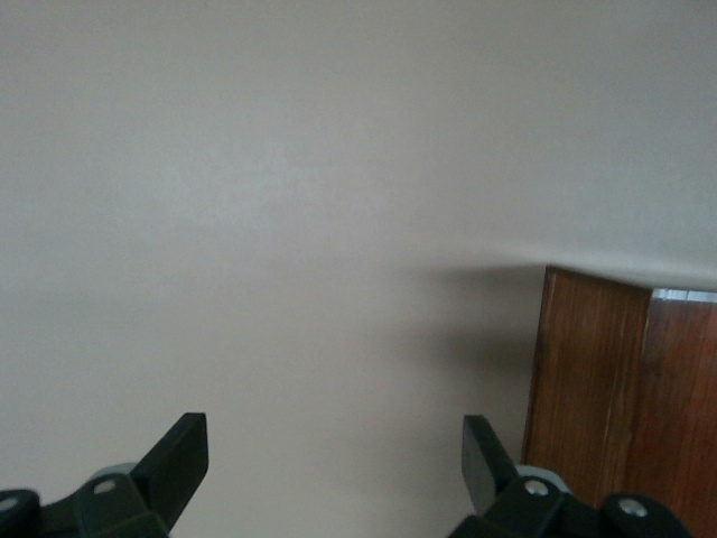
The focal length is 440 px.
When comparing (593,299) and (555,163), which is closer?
(593,299)

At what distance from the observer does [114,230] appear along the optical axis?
550mm

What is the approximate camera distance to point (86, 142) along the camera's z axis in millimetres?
541

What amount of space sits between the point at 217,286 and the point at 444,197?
30.2 centimetres

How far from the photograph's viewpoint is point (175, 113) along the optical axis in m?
0.531

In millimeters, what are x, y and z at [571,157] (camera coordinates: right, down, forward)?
(247, -137, 507)

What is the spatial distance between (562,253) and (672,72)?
23.6cm

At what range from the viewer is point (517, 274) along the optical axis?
0.525 m

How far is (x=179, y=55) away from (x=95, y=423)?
48.8 centimetres

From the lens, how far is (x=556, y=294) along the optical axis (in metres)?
0.488

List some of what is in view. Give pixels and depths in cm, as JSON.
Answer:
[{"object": "wooden box", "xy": [611, 393], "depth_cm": 35.5}]

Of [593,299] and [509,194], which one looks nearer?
[593,299]

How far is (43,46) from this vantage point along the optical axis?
533 mm

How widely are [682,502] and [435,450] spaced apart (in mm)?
276

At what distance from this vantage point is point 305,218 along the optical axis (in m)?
0.534

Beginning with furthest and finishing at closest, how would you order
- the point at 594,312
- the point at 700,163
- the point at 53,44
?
1. the point at 53,44
2. the point at 700,163
3. the point at 594,312

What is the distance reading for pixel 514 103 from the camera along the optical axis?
50.5cm

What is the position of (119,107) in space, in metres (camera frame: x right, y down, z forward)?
(-0.301, -0.207, 0.534)
